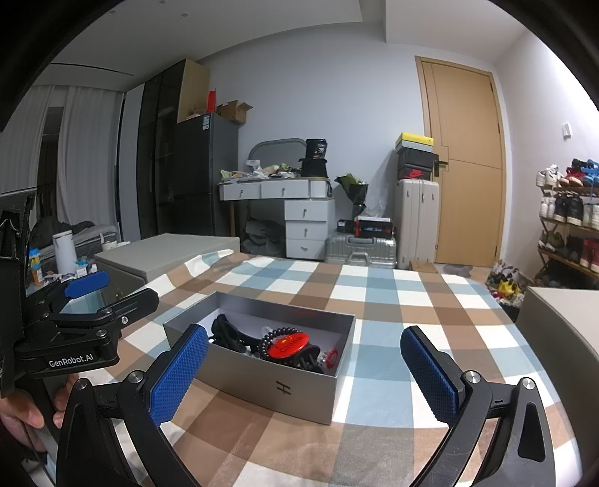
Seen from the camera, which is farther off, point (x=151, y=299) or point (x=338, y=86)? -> point (x=338, y=86)
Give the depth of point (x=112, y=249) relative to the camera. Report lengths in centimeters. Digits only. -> 60.7
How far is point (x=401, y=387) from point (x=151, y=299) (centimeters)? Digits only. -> 24.6
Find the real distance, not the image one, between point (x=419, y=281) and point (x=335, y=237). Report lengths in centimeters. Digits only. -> 104.0
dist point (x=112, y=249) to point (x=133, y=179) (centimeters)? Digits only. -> 234.1
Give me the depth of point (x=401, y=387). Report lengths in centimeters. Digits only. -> 20.1
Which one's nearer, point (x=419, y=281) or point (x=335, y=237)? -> point (x=419, y=281)
